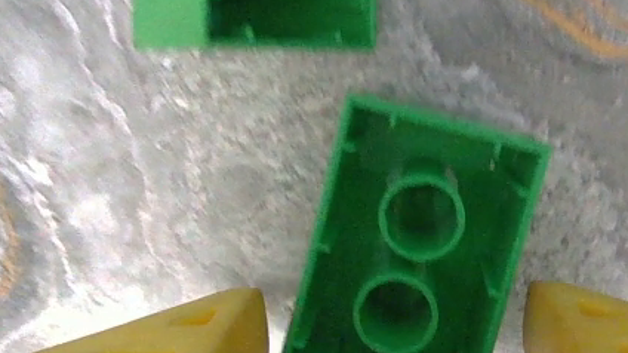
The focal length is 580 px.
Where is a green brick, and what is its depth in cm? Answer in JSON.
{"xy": [379, 275], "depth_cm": 9.0}
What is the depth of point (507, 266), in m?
0.09
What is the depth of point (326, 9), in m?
0.10
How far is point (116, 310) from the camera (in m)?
0.12
